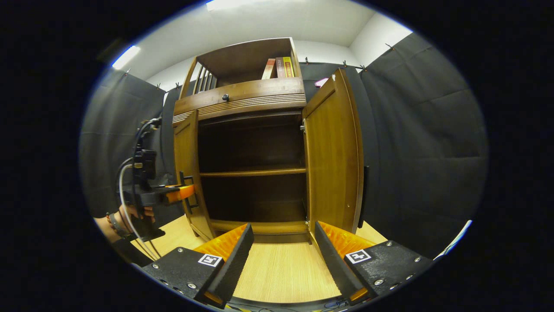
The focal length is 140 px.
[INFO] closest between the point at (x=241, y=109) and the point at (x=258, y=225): The point at (x=241, y=109).
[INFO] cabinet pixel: (x=243, y=93)
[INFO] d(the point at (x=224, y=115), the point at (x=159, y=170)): 45.1 inches.
